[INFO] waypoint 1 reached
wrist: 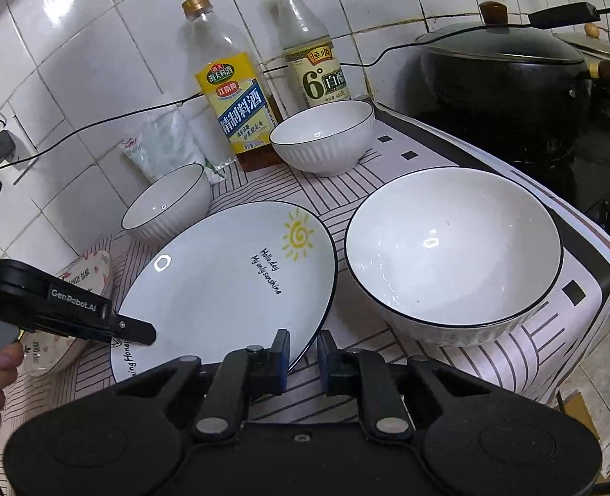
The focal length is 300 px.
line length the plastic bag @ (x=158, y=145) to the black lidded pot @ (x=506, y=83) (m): 0.449
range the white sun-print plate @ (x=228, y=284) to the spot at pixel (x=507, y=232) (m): 0.214
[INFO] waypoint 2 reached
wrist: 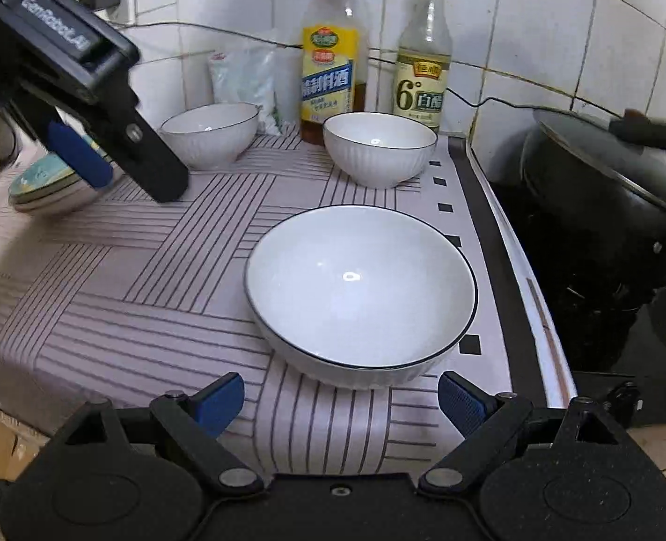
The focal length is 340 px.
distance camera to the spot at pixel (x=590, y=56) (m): 0.345
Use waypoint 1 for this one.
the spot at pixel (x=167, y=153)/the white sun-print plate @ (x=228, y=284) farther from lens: spot at pixel (x=167, y=153)
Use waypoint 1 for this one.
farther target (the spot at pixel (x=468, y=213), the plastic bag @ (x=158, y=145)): plastic bag @ (x=158, y=145)
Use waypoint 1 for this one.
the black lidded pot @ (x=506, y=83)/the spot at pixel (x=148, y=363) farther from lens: black lidded pot @ (x=506, y=83)
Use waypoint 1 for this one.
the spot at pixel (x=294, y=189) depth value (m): 0.347
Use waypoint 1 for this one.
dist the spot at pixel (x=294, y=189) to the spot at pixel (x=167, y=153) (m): 0.195
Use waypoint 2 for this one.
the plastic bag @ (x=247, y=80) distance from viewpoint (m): 0.420
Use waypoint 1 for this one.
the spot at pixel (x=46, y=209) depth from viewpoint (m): 0.398
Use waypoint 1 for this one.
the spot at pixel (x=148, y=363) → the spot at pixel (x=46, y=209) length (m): 0.422
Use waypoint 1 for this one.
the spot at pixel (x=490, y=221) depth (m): 0.164
